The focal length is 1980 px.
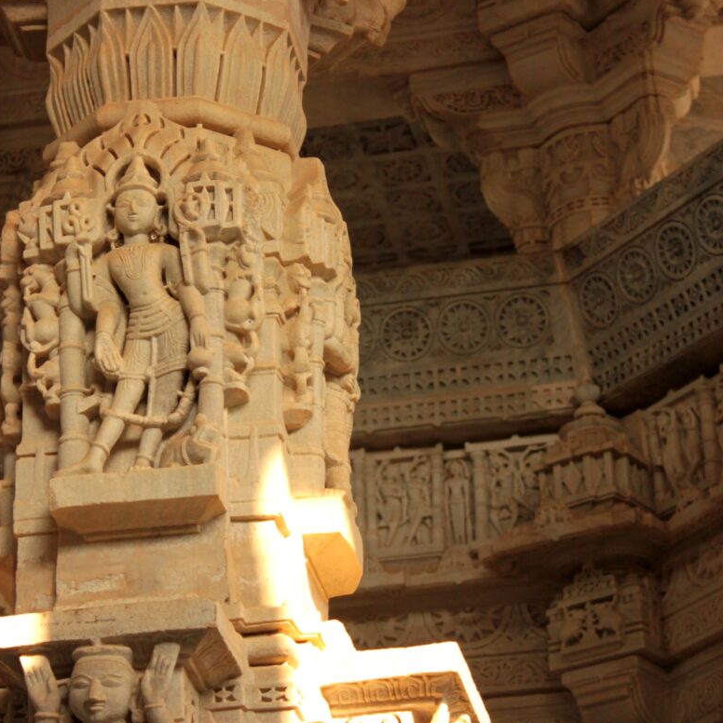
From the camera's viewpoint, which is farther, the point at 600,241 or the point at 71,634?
the point at 600,241

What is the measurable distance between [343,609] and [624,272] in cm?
282

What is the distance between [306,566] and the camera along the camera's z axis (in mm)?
7709

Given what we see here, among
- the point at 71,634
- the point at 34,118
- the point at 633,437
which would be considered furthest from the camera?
the point at 34,118

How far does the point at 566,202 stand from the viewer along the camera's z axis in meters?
13.4

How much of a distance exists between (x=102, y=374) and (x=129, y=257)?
0.49 m

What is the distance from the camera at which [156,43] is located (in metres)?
8.30

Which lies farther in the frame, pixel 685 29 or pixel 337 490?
pixel 685 29

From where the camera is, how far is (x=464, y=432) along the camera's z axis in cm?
1288

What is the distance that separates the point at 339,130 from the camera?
16686 millimetres

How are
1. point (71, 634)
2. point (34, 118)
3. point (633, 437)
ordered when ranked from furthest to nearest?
point (34, 118) > point (633, 437) > point (71, 634)

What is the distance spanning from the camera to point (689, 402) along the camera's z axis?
12090 mm

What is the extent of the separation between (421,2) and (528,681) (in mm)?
5259

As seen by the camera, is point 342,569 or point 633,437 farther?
point 633,437

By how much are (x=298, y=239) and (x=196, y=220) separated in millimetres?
538

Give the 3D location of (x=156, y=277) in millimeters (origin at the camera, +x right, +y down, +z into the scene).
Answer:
(-797, -327, 7694)

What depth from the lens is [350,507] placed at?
7.90 metres

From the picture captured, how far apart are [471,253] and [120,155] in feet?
33.2

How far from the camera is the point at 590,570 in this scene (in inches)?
470

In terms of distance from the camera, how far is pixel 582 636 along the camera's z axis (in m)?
11.8

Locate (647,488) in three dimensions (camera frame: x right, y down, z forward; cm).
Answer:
(173, 77, 1206)

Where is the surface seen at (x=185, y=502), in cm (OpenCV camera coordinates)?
(-64, 51, 718)

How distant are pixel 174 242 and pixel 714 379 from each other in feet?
16.5
